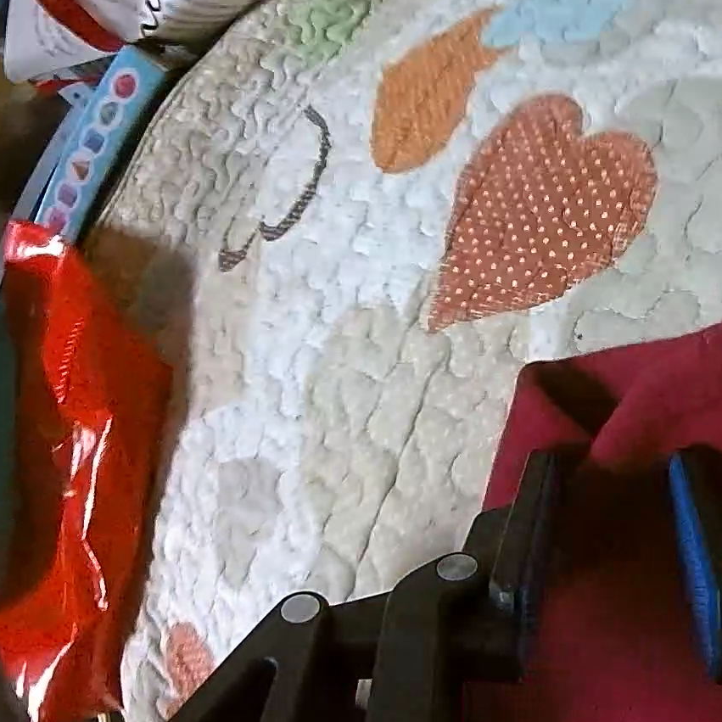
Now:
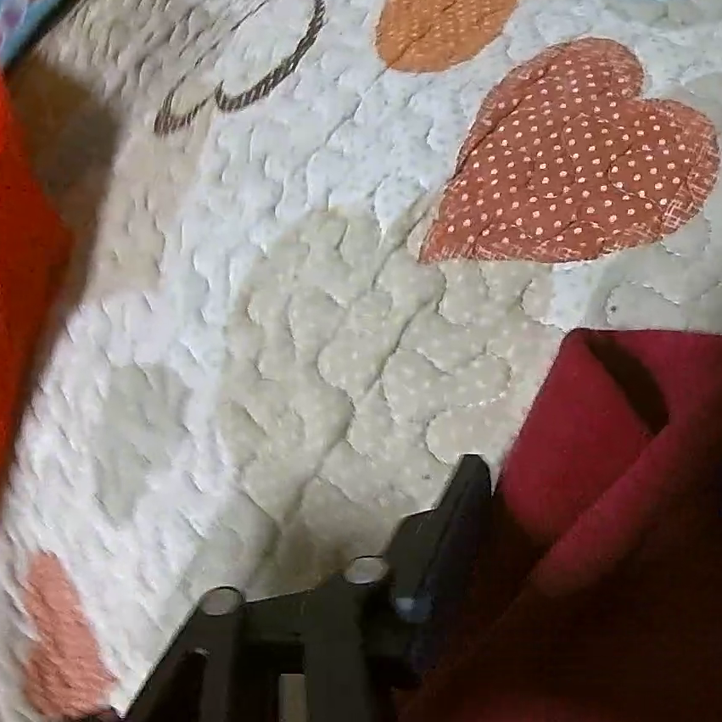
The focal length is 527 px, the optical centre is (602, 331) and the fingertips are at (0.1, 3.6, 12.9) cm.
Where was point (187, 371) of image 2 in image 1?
[275, 456]
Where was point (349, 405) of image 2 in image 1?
[393, 460]
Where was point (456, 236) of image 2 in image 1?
[452, 304]
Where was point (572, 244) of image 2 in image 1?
[541, 288]
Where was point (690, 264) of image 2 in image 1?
[641, 279]
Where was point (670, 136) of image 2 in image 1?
[610, 165]
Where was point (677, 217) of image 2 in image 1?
[624, 239]
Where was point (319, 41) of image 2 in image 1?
[330, 163]
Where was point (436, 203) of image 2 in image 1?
[435, 280]
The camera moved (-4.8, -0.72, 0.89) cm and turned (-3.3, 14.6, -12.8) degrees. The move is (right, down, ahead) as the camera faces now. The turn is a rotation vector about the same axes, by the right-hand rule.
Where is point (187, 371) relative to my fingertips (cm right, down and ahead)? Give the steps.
Same point in image 1: (275, 456)
Lens distortion: too large to triangulate
Depth by eye ≈ 14.4 cm
Right of the camera ≈ -14.8 cm
Down from the camera ≈ 1.4 cm
Offset = (right, down, depth) - fingertips = (-14.8, 1.4, 14.4) - (0.1, 3.6, 12.9) = (-14.9, -2.2, 1.5) cm
Between the fingers? no
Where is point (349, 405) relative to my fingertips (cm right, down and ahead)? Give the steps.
Same point in image 1: (393, 460)
Lens distortion: significant, but it mostly cancels in the depth
Corrected for the turn = (393, 460) rotated by (3.3, -14.6, 12.8) degrees = (195, 373)
Parallax in x = 195 - 349 = -154 px
Pixels from centre = 195 - 602 = -407 px
Depth = (focal length · move right - pixels from centre · move ahead) / parallax = (527 · (-4.8) - (-407) · 0.89) / (-154) = (-2529.6 - (-362.23)) / (-154) = -2167.37 / (-154) = 14.1 cm
Right of the camera ≈ -7.4 cm
Down from the camera ≈ 2.2 cm
Offset = (right, down, depth) - fingertips = (-7.4, 2.2, 14.1) - (0.1, 3.6, 12.9) = (-7.5, -1.4, 1.2) cm
Between the fingers? no
